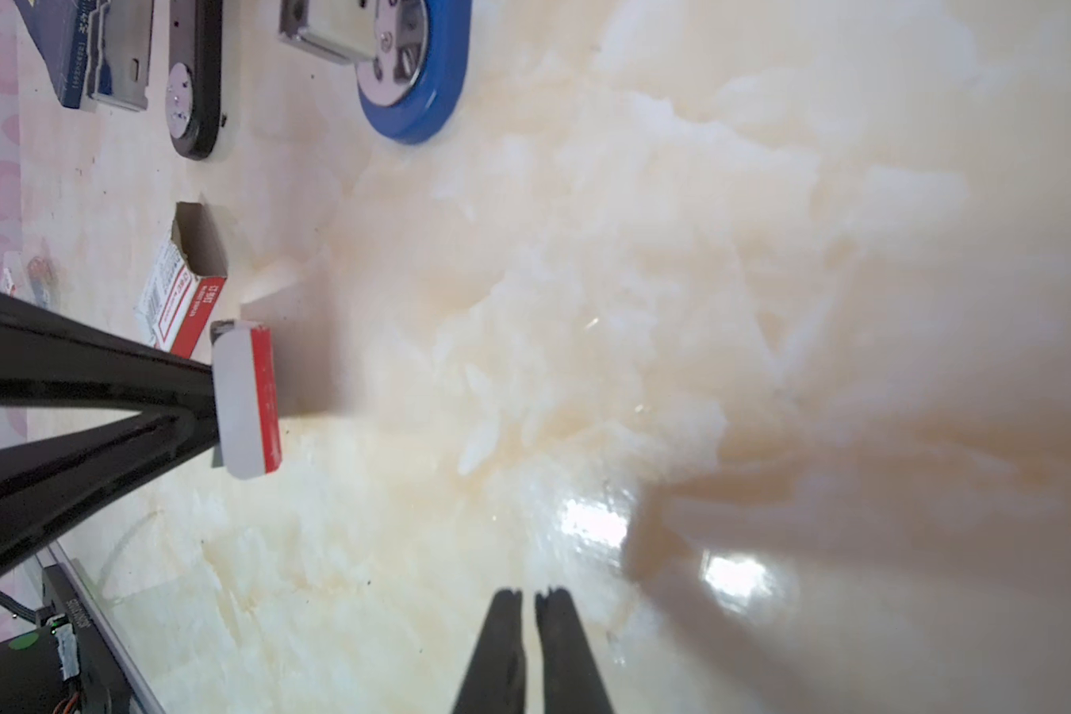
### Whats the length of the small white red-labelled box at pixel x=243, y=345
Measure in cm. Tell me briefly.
My estimate is 4.0 centimeters.

